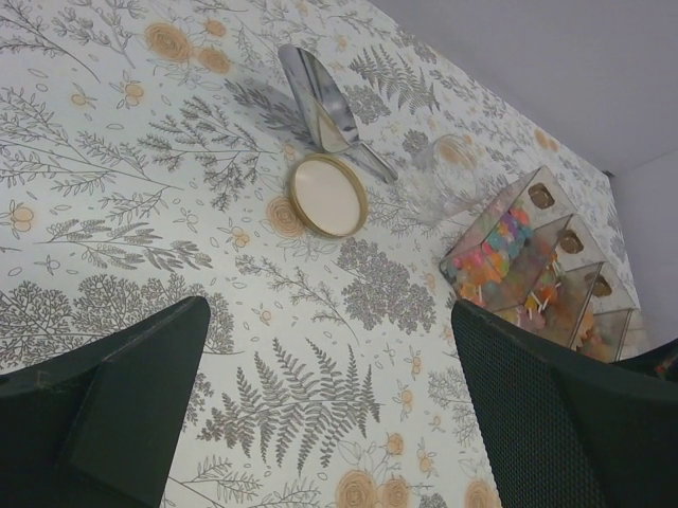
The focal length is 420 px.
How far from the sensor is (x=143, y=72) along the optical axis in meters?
0.336

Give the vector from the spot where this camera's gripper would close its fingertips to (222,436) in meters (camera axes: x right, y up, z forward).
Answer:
(-0.072, -0.104, 0.133)

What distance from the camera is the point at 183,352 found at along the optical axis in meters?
0.128

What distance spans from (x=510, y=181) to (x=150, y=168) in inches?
20.13

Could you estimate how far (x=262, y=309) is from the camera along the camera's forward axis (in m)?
0.329

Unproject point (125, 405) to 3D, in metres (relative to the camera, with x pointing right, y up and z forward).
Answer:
(-0.046, -0.033, 0.093)

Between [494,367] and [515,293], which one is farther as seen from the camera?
[515,293]

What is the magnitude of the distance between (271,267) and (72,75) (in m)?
0.205

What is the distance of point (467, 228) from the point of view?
52.1 centimetres

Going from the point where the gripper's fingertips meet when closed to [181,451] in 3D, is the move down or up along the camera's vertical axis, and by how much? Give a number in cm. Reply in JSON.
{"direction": "down", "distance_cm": 10.7}

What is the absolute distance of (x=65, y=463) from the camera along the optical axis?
0.072m

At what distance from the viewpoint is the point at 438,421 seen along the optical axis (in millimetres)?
395

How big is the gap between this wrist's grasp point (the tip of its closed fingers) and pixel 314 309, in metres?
0.209

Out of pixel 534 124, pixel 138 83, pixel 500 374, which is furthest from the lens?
pixel 534 124

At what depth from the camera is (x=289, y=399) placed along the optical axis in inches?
12.54

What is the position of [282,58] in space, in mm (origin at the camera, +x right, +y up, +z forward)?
(-40, 166, 345)

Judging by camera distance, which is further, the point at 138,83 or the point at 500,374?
the point at 138,83

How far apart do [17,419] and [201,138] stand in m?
0.317

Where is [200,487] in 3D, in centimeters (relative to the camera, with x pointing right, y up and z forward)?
(-8.4, -14.8, 26.5)

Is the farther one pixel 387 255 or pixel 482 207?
pixel 482 207

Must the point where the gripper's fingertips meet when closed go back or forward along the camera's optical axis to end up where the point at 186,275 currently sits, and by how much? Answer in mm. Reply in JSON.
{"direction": "forward", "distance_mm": 154}

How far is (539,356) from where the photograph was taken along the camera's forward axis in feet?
0.302

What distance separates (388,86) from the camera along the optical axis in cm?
52.2

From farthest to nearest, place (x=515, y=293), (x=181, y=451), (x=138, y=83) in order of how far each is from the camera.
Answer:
(x=515, y=293) > (x=138, y=83) > (x=181, y=451)

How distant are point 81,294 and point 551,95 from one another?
2.530 feet

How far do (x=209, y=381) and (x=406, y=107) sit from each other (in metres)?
0.410

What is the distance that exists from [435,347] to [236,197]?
0.808 ft
